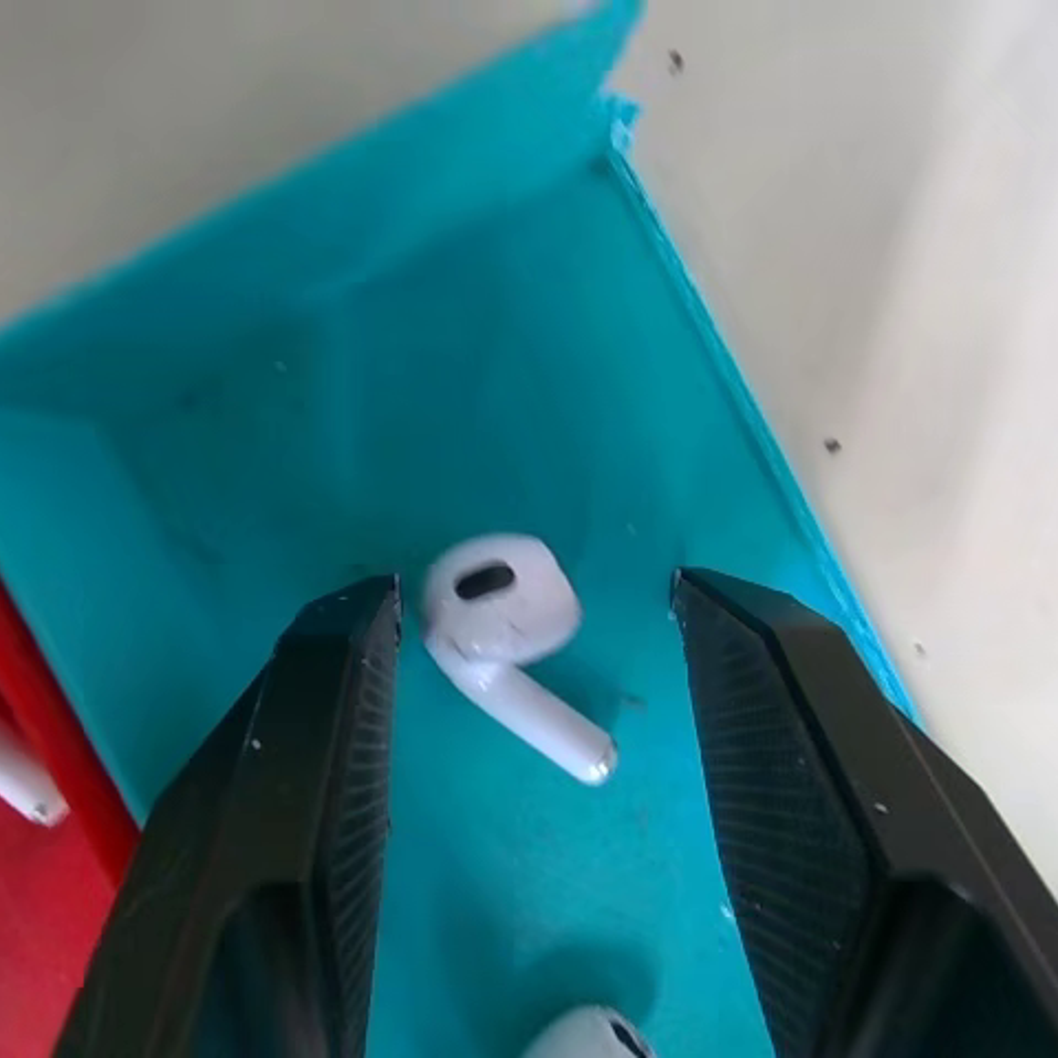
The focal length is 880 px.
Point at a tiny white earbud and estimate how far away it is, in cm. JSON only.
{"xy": [501, 618], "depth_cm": 9.6}
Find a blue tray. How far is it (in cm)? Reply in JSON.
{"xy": [245, 419], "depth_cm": 10.6}
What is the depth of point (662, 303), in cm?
10.9
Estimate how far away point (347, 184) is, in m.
0.078
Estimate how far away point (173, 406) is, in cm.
10.4
